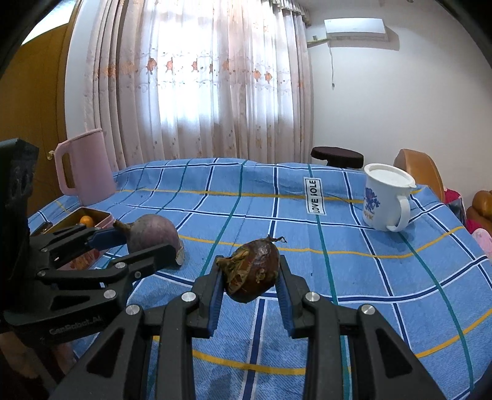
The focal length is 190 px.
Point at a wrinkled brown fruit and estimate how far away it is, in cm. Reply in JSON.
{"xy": [252, 269], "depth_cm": 9.3}
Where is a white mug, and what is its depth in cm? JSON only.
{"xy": [386, 197], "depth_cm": 23.7}
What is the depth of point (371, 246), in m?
0.238
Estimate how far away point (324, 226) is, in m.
0.294
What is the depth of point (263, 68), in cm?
142.4
